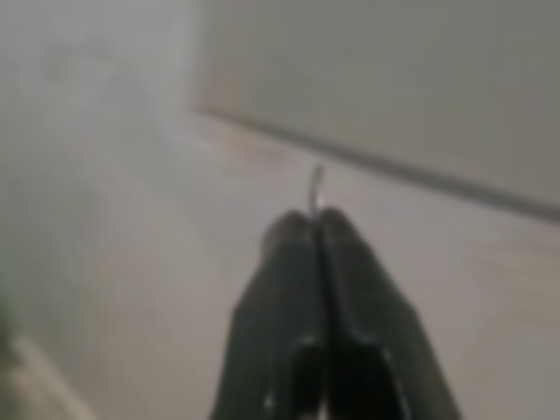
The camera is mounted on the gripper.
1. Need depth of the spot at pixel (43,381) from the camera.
34.7 inches
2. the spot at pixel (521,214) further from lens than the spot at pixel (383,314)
yes
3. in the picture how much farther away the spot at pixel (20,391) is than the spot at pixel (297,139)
23.4 inches
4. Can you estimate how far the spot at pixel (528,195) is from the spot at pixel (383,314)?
7.4 inches
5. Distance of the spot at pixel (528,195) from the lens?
7.9 inches
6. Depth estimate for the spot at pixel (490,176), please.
8.2 inches
